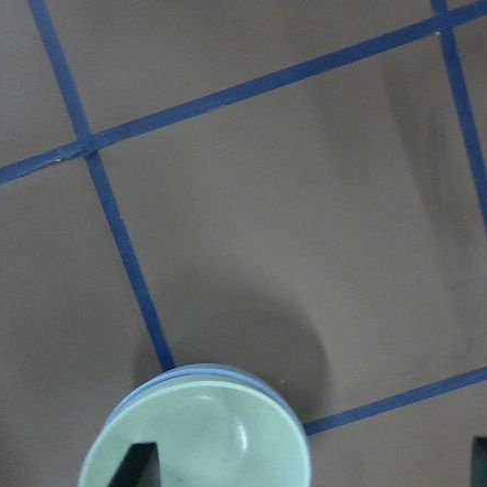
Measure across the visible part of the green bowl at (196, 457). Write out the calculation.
Real size ≈ 12.6 cm
Edge pixels: (92, 447), (308, 447)
Size in pixels = 308 - 92 = 216 px
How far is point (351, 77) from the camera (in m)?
0.330
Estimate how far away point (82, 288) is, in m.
0.350
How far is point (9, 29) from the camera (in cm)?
32.1
